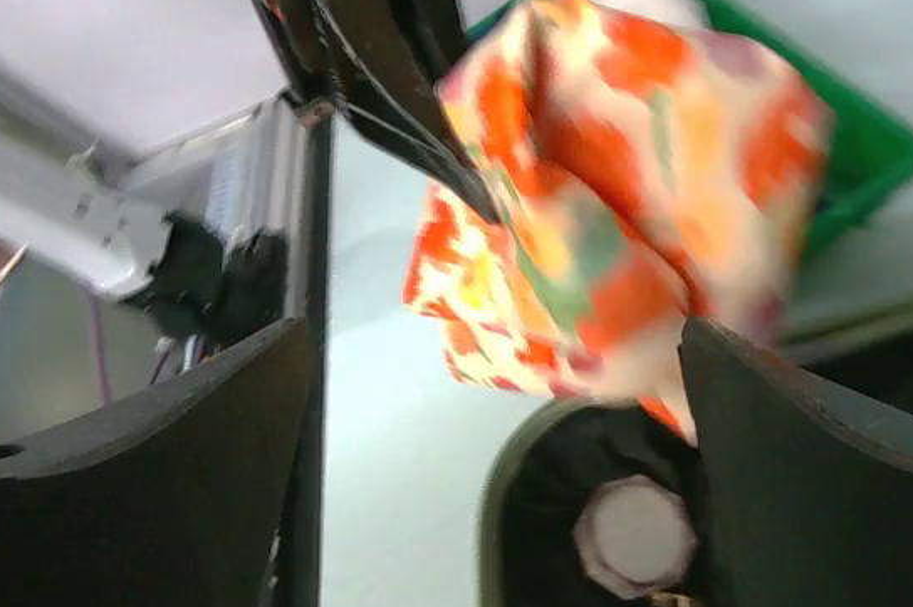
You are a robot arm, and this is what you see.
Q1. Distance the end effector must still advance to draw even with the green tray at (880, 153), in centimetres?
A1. Approximately 25.5 centimetres.

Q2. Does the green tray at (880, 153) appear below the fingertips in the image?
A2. No.

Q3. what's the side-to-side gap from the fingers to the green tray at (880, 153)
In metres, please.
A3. Right: 0.262 metres.

